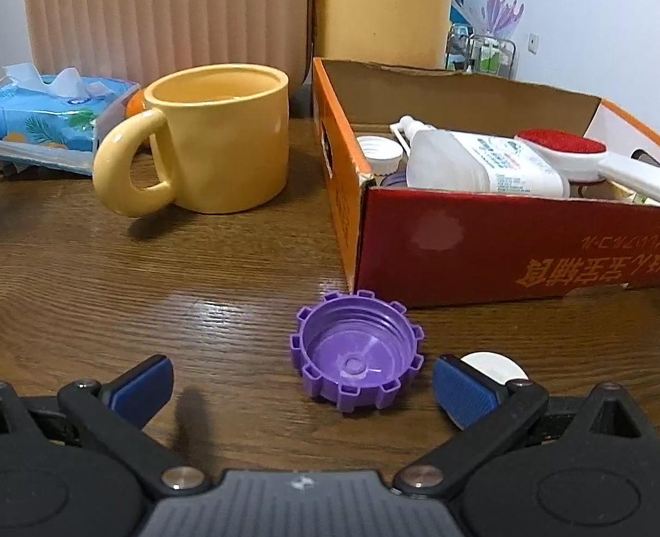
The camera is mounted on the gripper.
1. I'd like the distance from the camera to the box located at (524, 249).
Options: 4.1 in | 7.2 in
7.2 in
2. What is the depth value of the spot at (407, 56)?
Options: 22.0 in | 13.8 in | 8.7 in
13.8 in
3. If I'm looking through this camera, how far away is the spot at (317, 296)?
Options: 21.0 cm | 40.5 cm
21.0 cm
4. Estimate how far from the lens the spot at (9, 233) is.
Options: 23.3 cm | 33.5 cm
23.3 cm
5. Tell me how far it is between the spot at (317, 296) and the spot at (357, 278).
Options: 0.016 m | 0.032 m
0.032 m
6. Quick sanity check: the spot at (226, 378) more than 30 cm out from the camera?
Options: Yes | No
No
